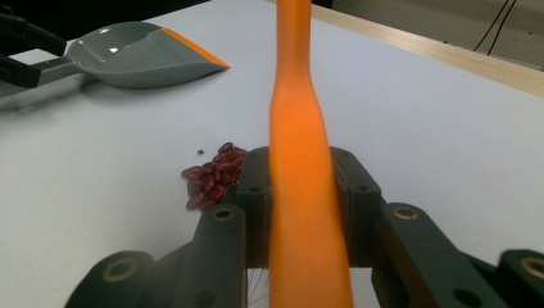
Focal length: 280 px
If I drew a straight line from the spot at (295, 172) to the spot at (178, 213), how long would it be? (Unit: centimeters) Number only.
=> 13.6
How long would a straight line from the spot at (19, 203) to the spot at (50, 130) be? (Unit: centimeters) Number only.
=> 9.2
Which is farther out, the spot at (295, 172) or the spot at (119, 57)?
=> spot at (119, 57)
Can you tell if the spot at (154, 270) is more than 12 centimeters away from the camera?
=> No.
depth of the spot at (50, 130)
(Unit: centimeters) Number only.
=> 27.4
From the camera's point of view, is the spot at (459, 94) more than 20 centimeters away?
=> Yes.
